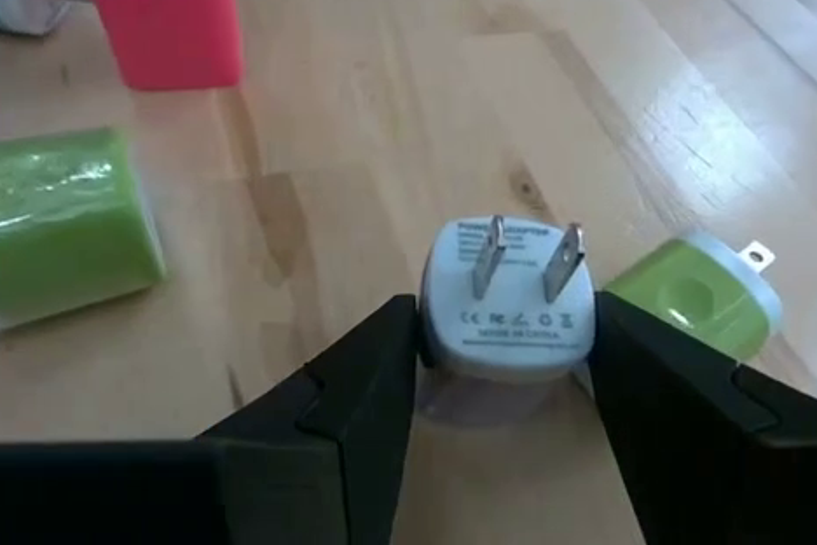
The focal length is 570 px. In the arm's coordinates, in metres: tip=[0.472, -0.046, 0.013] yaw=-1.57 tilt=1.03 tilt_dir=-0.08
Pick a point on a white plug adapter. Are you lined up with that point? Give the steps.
White plug adapter: pixel (507, 290)
Spot straight below the gripper: (517, 325)
Offset right in the image ≈ -0.005 m
Offset up in the image ≈ -0.002 m
Image right, in the arm's axes = (cos(yaw), sin(yaw)) = (cos(-1.57), sin(-1.57)) = (0.001, -1.000)
Image up, in the arm's axes = (-sin(yaw), cos(yaw)) = (1.000, 0.001)
Move = offset right · image right + offset up · image up = -0.005 · (0.001, -1.000) + (-0.002) · (1.000, 0.001) = (-0.002, 0.005) m
New position = tip + move = (0.472, -0.046) + (-0.002, 0.005) = (0.470, -0.041) m
Length of the move = √((-0.002)² + 0.005²) = 0.005 m
Lined up (within 0.02 m)? 0.005 < 0.02, so yes
